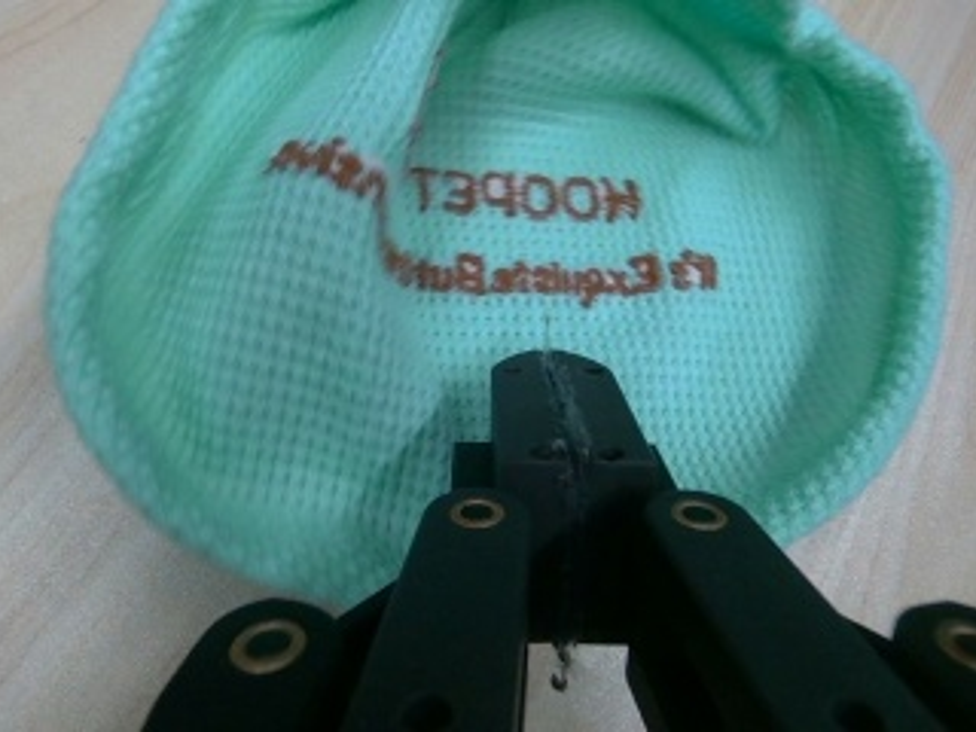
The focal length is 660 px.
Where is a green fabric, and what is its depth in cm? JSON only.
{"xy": [657, 163], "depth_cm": 11.3}
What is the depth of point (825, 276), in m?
0.111
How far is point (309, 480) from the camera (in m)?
0.089
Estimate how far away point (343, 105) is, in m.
0.095
